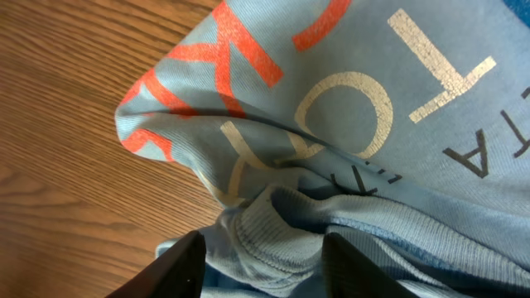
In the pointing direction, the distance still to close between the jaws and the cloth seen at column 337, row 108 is 1.1 in.
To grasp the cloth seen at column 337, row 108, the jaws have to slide right.
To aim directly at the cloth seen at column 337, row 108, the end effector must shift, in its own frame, up.
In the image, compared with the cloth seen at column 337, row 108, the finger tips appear lower.
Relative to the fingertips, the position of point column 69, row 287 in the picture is lower.
